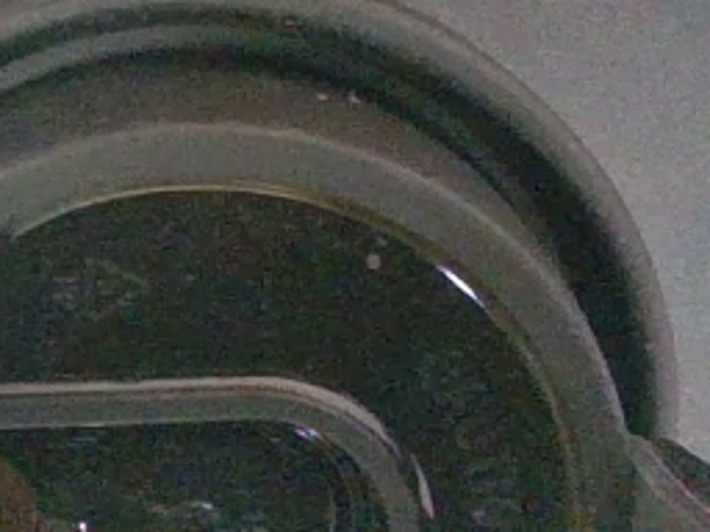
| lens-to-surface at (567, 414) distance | 4 in |
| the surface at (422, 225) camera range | 3 in |
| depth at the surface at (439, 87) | 4 in |
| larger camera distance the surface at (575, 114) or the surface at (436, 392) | the surface at (575, 114) |
